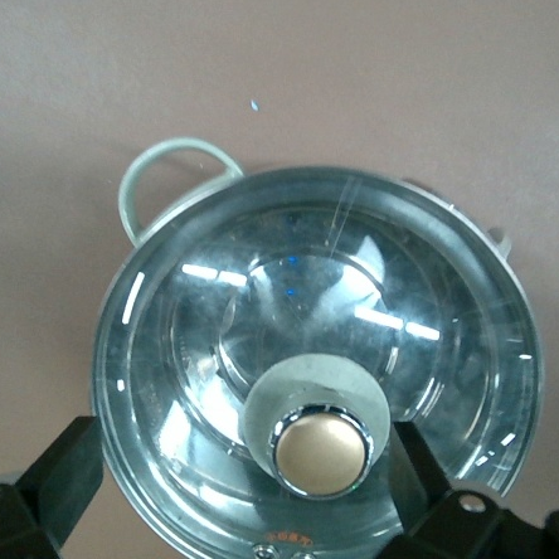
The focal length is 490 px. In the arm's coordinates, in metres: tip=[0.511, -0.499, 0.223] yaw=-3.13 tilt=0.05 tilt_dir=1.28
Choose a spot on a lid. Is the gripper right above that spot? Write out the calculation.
Lid: pixel (355, 266)
Where the gripper would land: (256, 380)
Offset right in the image ≈ 0.063 m
Offset up in the image ≈ 0.033 m
Image right, in the arm's axes = (cos(yaw), sin(yaw)) = (cos(-3.13), sin(-3.13)) = (-1.000, -0.012)
Image up, in the arm's axes = (-sin(yaw), cos(yaw)) = (0.012, -1.000)
Move = offset right · image right + offset up · image up = 0.063 · (-1.000, -0.012) + 0.033 · (0.012, -1.000) = (-0.063, -0.034) m
New position = tip + move = (0.511, -0.499) + (-0.063, -0.034) = (0.448, -0.533) m
Length of the move = √((-0.063)² + (-0.034)²) = 0.072 m
Lined up (within 0.02 m)? 0.072 ≥ 0.02, so no
